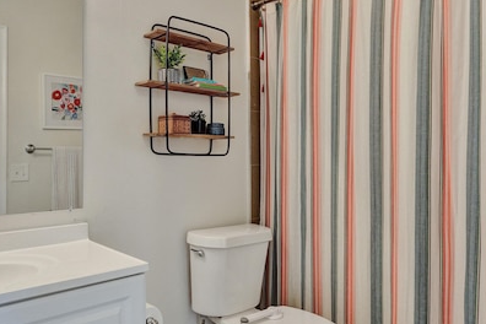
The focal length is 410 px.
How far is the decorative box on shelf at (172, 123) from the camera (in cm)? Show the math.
Edge pixels: (157, 123), (190, 123)
Physical size ≈ 14.2 cm
Size in the image = 190 − 157 = 33 px
Depth = focal length × physical size ÷ size in the image = 410 × 14.2 ÷ 33 = 176.4 cm
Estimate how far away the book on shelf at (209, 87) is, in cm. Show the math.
Edge pixels: (187, 84), (226, 88)
Physical size ≈ 17.6 cm
Size in the image = √((226 − 187)² + (88 − 84)²) = 39 px
Depth = focal length × physical size ÷ size in the image = 410 × 17.6 ÷ 39 = 185.0 cm
